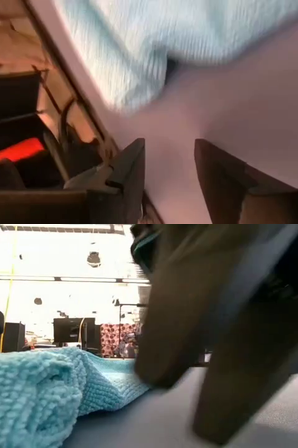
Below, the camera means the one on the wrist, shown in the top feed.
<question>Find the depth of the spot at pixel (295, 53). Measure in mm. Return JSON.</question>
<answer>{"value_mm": 93}</answer>
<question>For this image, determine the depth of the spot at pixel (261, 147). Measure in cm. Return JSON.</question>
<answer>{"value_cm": 10.8}</answer>
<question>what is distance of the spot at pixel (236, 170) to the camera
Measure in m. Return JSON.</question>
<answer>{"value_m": 0.069}</answer>
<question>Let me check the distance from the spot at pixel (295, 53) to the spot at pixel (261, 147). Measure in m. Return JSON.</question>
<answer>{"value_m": 0.049}</answer>
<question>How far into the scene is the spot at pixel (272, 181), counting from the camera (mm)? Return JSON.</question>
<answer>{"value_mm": 61}</answer>
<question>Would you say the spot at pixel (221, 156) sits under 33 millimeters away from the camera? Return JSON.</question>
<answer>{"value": false}</answer>
